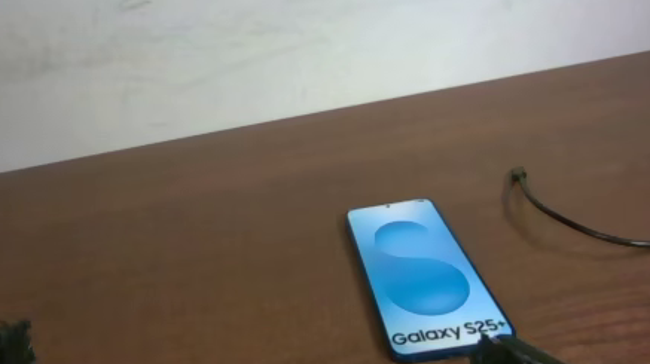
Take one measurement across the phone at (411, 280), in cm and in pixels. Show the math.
Actual size: about 7.5 cm
Edges: (372, 293), (470, 261)
Apparent size = sqrt((470 - 372)^2 + (293 - 261)^2) = 103 px
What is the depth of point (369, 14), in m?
0.583
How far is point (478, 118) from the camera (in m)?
0.557
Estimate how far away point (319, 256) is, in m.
0.384
